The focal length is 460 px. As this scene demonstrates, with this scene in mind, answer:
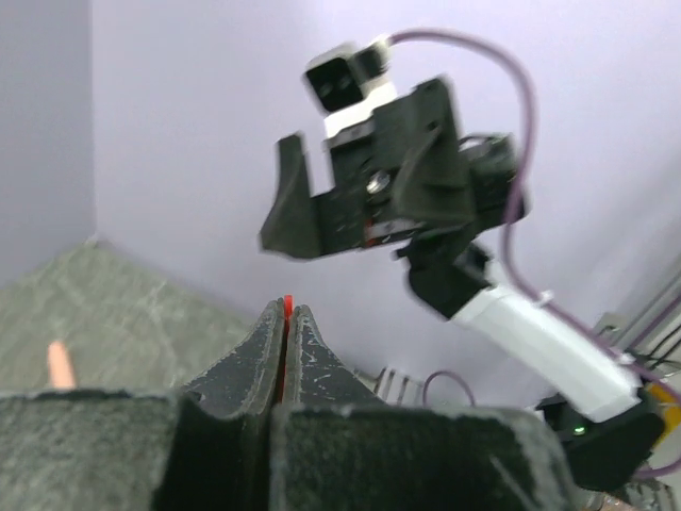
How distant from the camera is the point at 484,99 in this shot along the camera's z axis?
68.9 cm

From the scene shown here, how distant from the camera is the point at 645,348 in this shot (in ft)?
2.344

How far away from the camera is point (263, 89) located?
73.7 centimetres

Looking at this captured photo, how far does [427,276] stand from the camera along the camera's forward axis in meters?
0.421

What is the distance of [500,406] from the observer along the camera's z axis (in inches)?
35.14

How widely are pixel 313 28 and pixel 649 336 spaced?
0.674 metres

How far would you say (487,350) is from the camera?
2.761ft

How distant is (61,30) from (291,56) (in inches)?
15.27

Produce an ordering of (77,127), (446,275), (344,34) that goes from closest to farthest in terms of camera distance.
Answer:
(446,275)
(344,34)
(77,127)

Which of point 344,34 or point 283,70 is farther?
point 283,70

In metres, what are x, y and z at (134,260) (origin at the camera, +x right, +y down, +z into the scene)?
(-0.459, 0.011, 0.995)

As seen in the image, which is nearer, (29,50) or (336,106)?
(336,106)

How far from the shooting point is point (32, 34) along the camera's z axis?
67.7 centimetres

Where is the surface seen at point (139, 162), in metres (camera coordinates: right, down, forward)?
(-0.396, -0.184, 0.882)

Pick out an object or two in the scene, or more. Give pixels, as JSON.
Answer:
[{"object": "keyring", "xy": [286, 303]}]

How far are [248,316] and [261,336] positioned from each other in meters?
0.877

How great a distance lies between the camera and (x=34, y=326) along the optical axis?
76.9cm

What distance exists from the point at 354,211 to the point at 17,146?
685 millimetres
